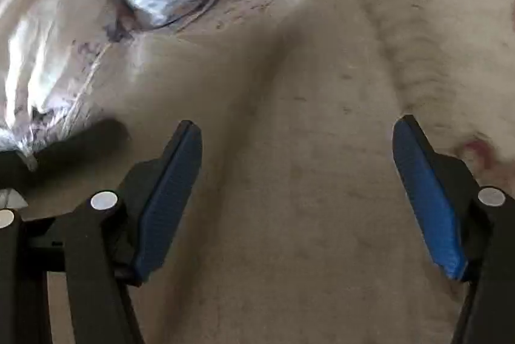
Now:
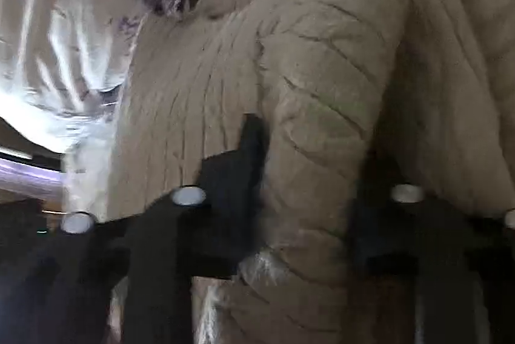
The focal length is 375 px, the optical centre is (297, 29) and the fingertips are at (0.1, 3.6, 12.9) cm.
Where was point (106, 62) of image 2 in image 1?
[56, 79]
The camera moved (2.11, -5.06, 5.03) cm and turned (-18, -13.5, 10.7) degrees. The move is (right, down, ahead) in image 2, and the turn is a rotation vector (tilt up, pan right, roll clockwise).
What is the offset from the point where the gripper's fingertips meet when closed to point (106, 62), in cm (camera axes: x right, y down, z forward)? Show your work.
Same point in image 1: (56, 79)
Lens distortion: too large to triangulate
Estimated depth: about 31.2 cm
Right of the camera: about -17.6 cm
Down from the camera: about 3.0 cm
From the fingertips = (right, down, depth) - fingertips = (-17.6, 3.0, 31.2) - (0.1, 3.6, 12.9) = (-17.7, -0.6, 18.3) cm
Between the fingers? no
